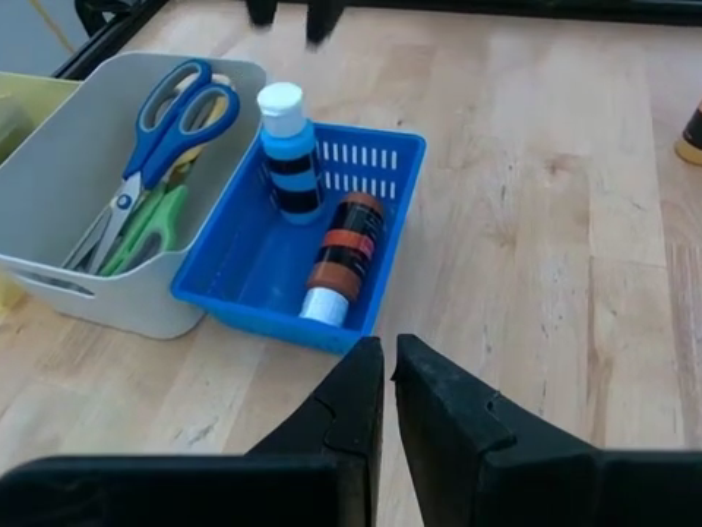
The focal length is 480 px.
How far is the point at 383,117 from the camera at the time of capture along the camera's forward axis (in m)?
0.416

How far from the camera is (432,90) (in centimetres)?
43.5

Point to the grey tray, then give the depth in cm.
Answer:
[46,220], 31.9 cm

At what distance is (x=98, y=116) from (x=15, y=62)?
234.7cm

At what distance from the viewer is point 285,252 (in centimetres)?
33.3

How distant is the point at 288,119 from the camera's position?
0.277m

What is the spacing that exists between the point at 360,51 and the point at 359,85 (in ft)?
0.186

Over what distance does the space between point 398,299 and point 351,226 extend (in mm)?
56

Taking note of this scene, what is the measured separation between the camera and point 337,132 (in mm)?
319

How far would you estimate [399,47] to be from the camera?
479 mm

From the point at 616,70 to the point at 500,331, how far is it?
29.8cm

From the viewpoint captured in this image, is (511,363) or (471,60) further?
(471,60)

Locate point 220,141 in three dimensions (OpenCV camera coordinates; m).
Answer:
(-0.102, -0.095, 0.365)

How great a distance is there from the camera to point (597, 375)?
0.268m

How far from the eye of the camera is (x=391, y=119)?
0.414 metres

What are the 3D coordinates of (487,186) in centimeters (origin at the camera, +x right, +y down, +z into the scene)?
(10.3, -5.8, 36.0)

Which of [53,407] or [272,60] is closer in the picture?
[53,407]
